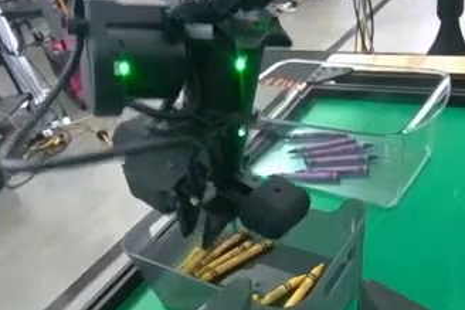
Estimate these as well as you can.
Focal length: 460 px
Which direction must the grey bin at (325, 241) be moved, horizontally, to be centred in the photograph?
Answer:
left
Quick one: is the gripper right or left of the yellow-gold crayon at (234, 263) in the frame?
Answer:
right
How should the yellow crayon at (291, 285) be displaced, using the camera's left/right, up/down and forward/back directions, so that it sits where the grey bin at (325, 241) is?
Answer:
right by 3.5cm; up by 4.1cm; forward by 1.9cm
